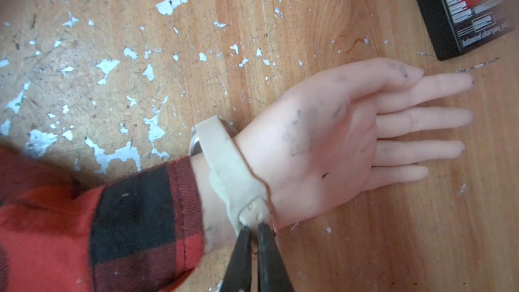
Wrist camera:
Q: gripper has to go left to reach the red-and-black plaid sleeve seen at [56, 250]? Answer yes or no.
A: yes
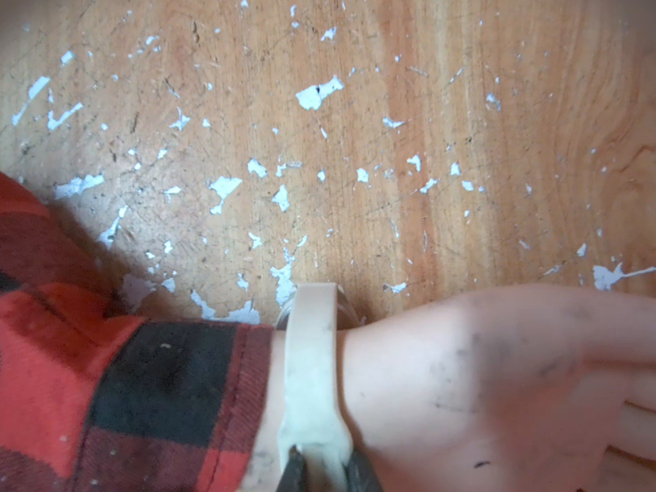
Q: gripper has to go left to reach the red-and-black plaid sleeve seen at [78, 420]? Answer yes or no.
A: yes
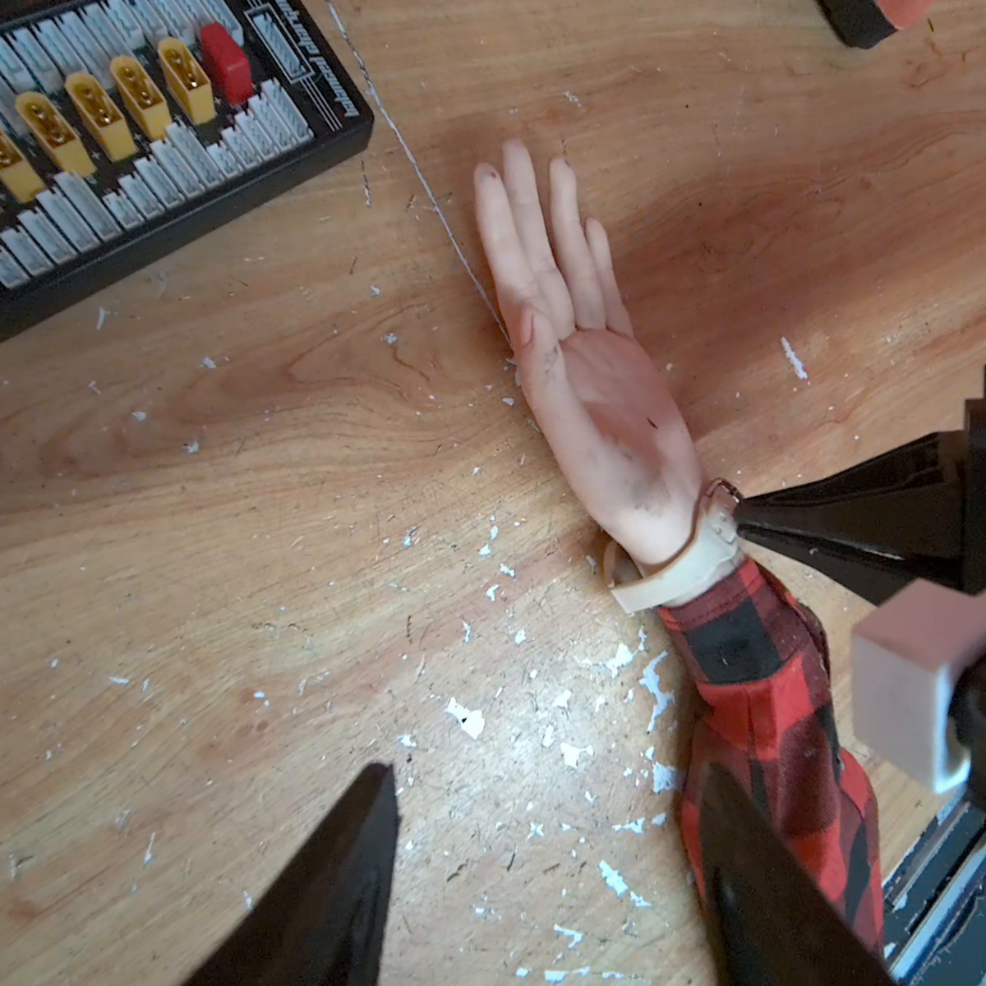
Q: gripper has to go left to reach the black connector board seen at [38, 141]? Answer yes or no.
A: yes
